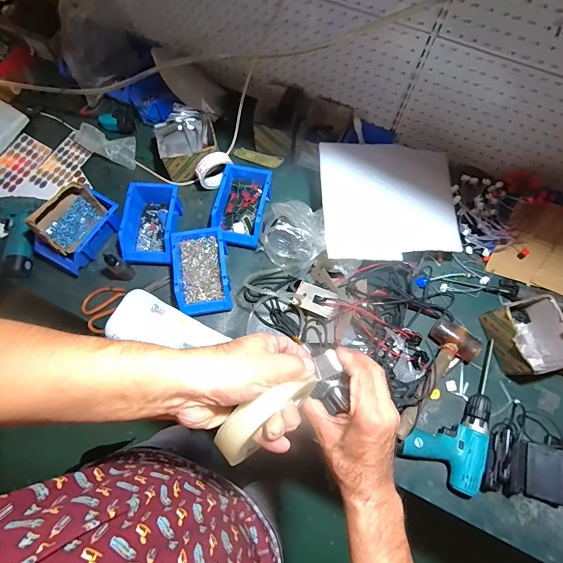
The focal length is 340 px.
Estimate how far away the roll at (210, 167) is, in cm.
84.9
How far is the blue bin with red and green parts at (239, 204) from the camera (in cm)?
82.2
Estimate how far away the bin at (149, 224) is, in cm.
81.5
